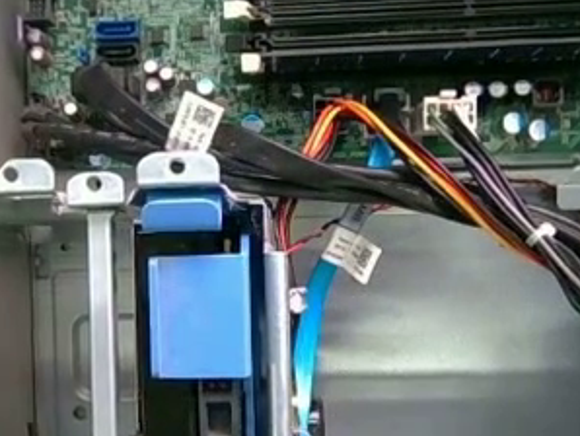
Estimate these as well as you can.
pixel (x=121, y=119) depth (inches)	10
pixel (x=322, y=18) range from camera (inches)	12
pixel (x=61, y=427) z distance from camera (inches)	12
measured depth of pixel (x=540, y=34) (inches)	12
